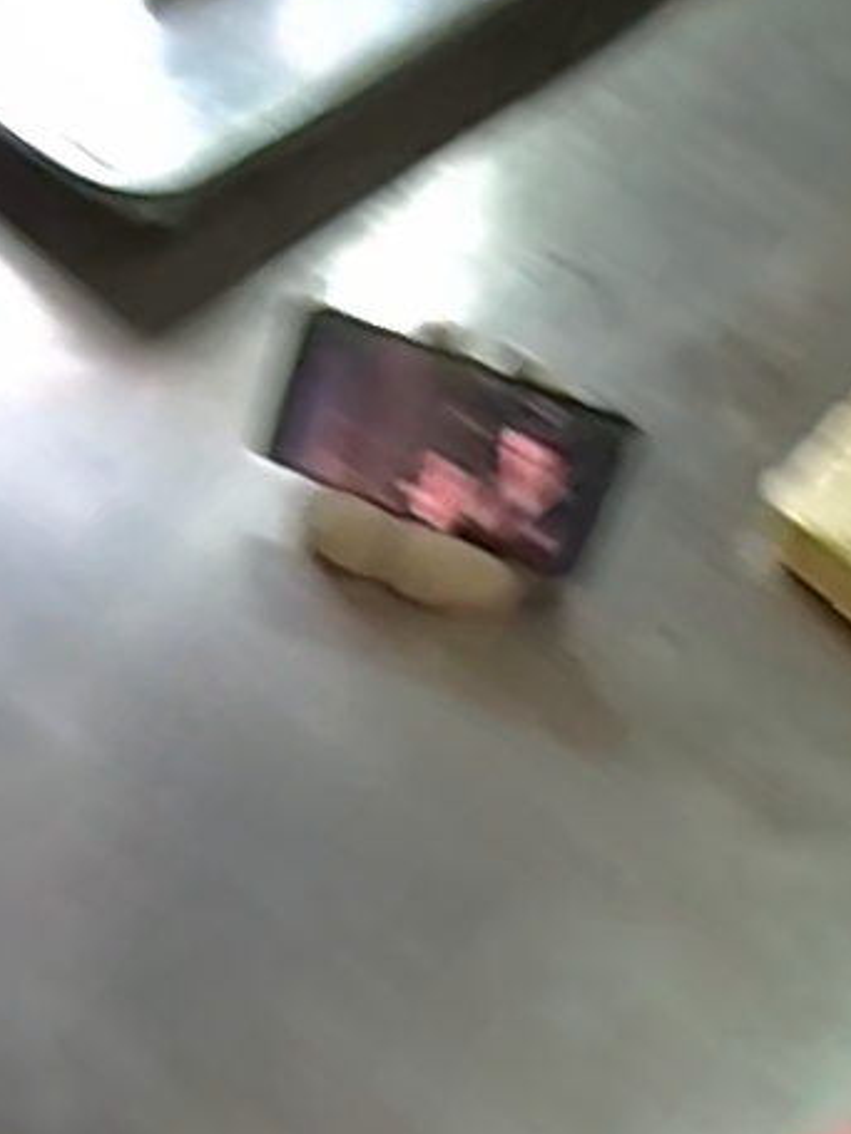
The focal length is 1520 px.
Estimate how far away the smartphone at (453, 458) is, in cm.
67.4
